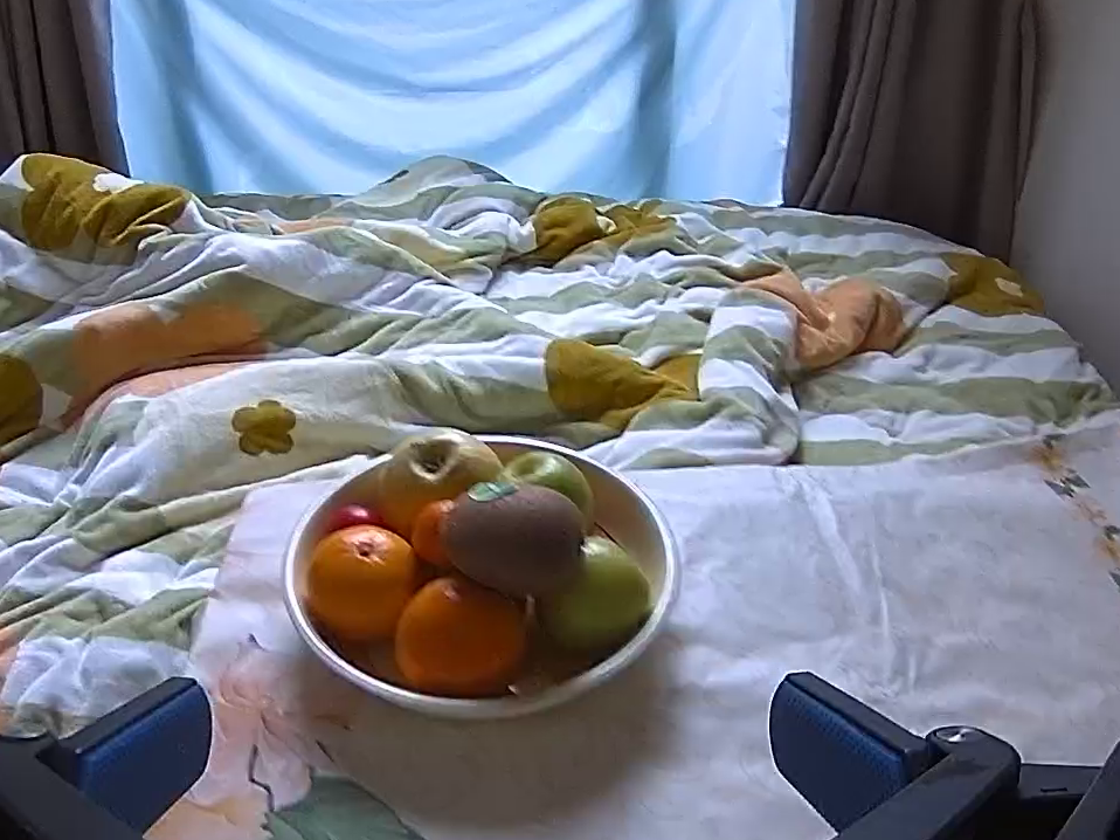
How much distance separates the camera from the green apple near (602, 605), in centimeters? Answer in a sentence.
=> The estimated depth of the green apple near (602, 605) from the camera is 39.3cm.
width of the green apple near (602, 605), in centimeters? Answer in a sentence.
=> The span of the green apple near (602, 605) from edge to edge is 5.1cm.
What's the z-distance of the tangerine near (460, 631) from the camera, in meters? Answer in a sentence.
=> In this image, the depth of the tangerine near (460, 631) is roughly 0.374m.
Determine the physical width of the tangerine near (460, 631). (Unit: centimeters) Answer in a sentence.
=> From the image, the width of the tangerine near (460, 631) is estimated at 5.6cm.
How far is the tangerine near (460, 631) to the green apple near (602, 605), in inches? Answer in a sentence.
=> The tangerine near (460, 631) and the green apple near (602, 605) are 2.7in apart.
